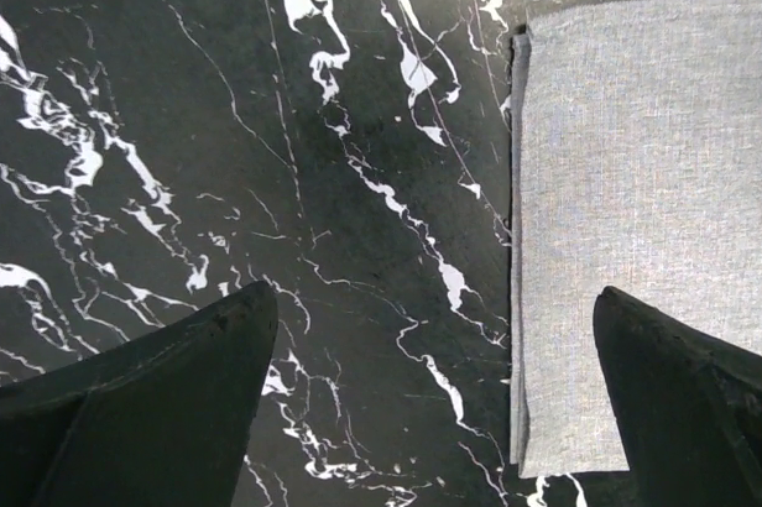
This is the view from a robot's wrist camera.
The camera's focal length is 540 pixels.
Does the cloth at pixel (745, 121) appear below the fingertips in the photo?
no

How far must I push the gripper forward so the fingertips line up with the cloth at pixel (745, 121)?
roughly 4.7 inches

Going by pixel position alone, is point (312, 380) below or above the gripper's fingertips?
below

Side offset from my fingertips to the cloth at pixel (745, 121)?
right: 5.8 inches

